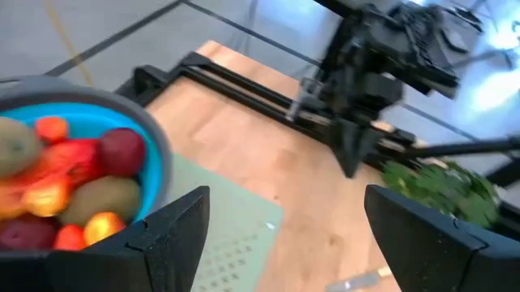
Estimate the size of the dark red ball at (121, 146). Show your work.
True size: about 4.6 cm
Endpoints: (121, 128), (121, 176)
Size in pixels = 176 - 128 = 48 px
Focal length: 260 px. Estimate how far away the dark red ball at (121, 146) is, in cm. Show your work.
Depth = focal length * true size / size in pixels = 260 * 4.6 / 48 = 24.9 cm
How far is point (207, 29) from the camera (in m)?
2.34
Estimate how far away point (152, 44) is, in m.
2.04
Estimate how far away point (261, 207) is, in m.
0.33
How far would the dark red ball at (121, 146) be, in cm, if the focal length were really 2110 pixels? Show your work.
Depth = focal length * true size / size in pixels = 2110 * 4.6 / 48 = 202.2 cm
